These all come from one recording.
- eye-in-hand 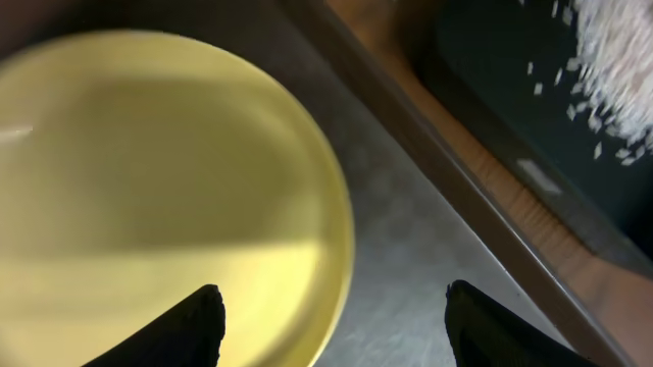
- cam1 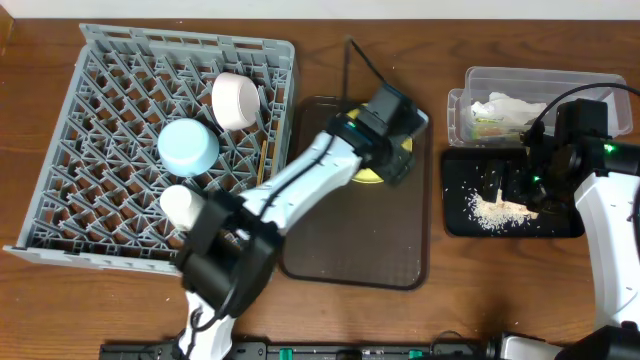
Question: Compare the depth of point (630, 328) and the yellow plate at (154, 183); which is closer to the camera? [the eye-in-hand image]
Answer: The closer one is the yellow plate at (154, 183).

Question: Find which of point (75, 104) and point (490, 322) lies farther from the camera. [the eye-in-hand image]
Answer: Probably point (75, 104).

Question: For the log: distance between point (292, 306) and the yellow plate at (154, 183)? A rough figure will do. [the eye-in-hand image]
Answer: Roughly 9 cm.

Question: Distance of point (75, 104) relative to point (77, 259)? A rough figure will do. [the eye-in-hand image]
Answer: Close to 8 cm.

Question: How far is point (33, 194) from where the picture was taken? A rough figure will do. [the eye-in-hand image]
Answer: Around 16 cm.

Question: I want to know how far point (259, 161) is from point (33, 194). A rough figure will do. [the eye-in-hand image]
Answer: approx 11 cm

